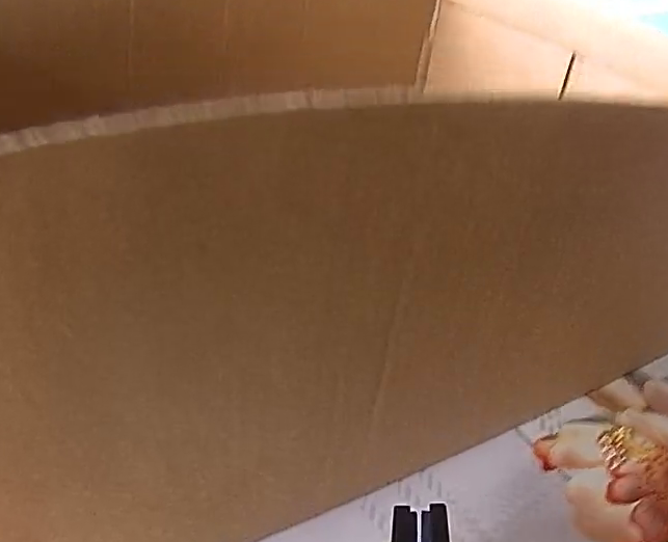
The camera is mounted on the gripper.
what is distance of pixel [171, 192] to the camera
83 mm
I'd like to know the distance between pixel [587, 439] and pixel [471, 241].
108 mm
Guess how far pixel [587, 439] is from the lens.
192 mm
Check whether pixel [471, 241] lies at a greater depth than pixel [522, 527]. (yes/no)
no
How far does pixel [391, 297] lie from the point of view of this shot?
120 mm
